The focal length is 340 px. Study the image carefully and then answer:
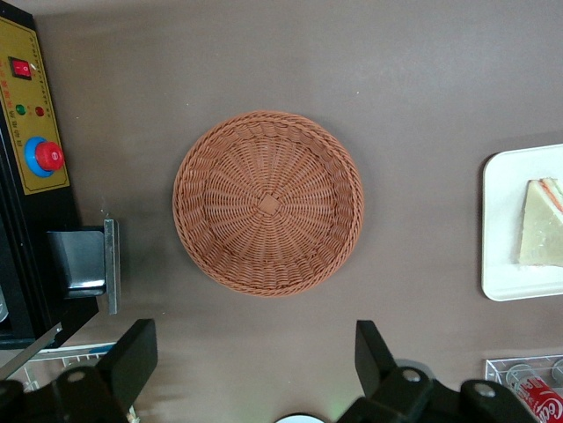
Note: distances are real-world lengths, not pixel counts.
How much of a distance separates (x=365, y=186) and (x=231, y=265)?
26.0cm

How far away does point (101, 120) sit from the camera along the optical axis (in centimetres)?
54.8

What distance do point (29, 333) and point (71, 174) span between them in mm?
254

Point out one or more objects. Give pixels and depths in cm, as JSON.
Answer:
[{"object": "tray", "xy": [496, 229], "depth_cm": 57.5}, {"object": "round brown wicker basket", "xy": [268, 201], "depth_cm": 56.0}]

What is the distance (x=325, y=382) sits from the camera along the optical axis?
26.46 inches

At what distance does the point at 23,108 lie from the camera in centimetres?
47.0

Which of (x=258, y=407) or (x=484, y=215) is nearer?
(x=484, y=215)

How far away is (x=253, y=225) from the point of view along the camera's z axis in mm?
573

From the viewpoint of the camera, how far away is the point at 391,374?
10.7cm

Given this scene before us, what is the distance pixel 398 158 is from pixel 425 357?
0.387 m

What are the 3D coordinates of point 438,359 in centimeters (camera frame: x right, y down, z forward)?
(29.7, 27.6, 65.2)

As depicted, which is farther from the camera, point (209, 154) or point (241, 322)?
point (241, 322)

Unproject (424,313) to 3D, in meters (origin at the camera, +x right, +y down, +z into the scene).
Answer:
(0.259, 0.179, 0.626)

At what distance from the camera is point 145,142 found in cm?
55.6

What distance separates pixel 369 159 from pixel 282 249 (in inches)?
8.16

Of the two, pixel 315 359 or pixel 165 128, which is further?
pixel 315 359

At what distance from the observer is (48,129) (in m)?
0.519

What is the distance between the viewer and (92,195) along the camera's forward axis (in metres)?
0.582
